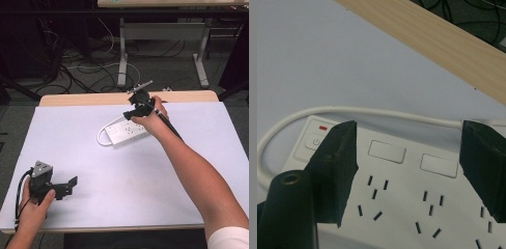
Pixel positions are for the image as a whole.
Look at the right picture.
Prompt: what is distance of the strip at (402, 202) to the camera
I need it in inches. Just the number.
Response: 6.7

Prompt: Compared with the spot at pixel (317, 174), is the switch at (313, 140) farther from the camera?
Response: Yes

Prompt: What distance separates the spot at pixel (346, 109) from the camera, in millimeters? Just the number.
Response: 221

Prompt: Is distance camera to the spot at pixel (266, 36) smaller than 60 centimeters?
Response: Yes

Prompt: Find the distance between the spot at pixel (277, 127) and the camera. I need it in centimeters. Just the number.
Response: 22.1

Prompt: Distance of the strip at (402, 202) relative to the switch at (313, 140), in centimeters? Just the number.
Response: 8.8

